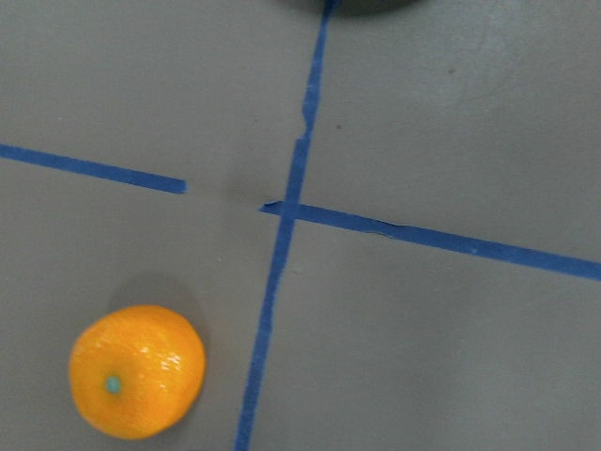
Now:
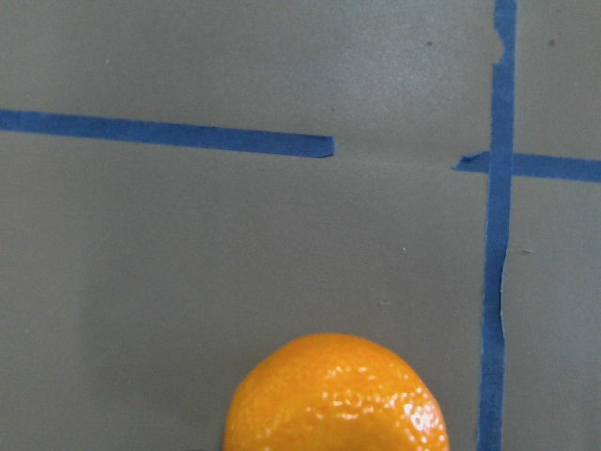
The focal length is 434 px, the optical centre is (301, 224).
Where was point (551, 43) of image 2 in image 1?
[338, 127]
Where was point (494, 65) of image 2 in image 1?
[297, 140]
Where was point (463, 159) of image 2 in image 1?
[266, 204]
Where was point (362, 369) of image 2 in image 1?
[138, 328]
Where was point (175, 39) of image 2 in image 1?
[101, 107]
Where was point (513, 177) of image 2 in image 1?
[296, 220]
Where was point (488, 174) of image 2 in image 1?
[280, 216]
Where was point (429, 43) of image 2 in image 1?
[256, 121]
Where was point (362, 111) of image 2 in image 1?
[207, 165]
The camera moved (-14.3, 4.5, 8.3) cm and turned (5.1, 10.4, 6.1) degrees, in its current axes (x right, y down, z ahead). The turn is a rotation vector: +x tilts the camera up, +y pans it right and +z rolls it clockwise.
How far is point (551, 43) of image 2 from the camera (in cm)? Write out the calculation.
In image 1: (338, 127)
Lens distortion: small
Corrected for the turn = (338, 127) rotated by (-5.1, -10.4, -6.1) degrees = (251, 168)
Parallax in x = 251 - 551 = -300 px
Pixels from centre = 251 - 301 = -50 px
Depth = (focal length * move right - pixels from centre * move ahead) / parallax = (434 * (-14.3) - (-50) * 8.3) / (-300) = (-6206.2 - (-415)) / (-300) = -5791.2 / (-300) = 19.3 cm
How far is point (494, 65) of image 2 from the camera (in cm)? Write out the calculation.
In image 1: (297, 140)
Lens distortion: small
Corrected for the turn = (297, 140) rotated by (-5.1, -10.4, -6.1) degrees = (211, 183)
Parallax in x = 211 - 494 = -283 px
Pixels from centre = 211 - 301 = -90 px
Depth = (focal length * move right - pixels from centre * move ahead) / parallax = (434 * (-14.3) - (-90) * 8.3) / (-283) = (-6206.2 - (-747)) / (-283) = -5459.2 / (-283) = 19.3 cm
